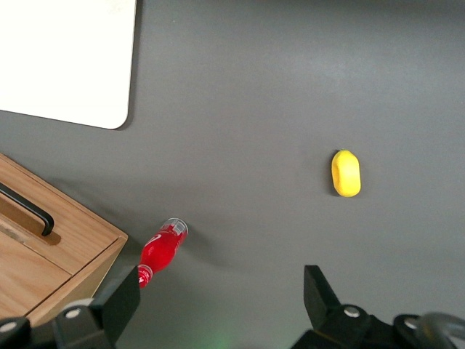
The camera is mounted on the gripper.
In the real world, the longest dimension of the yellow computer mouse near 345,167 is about 8.4 cm.
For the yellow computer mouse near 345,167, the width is 4.6 cm.
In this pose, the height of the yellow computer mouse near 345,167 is 5.3 cm.
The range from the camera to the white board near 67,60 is 51.7 cm.
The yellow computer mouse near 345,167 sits 47.9 cm from the camera.
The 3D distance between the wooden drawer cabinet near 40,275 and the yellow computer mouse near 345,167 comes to 49.9 cm.
